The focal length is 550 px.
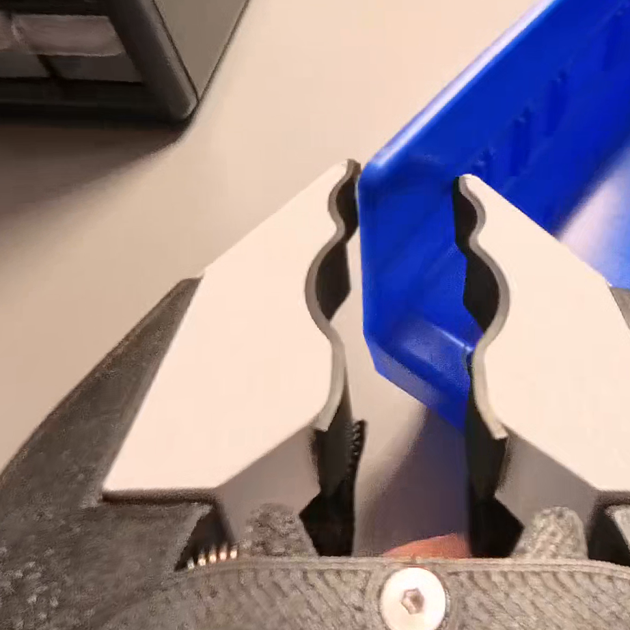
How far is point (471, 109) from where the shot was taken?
0.14 meters

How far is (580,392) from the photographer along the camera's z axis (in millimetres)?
73

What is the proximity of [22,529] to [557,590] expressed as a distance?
56mm

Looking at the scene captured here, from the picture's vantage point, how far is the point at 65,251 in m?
0.27

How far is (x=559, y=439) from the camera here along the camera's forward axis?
0.225 feet

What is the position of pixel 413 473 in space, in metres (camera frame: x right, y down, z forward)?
(0.035, 0.050, 0.190)

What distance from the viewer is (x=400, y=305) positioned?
154mm

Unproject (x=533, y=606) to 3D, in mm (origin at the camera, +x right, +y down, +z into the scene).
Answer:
(21, 26, 53)

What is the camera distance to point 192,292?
0.10 m

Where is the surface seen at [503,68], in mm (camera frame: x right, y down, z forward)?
(53, -70, 139)

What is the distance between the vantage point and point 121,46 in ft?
0.84

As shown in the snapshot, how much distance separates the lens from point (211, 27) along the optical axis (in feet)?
0.96

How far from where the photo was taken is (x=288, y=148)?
10.87 inches
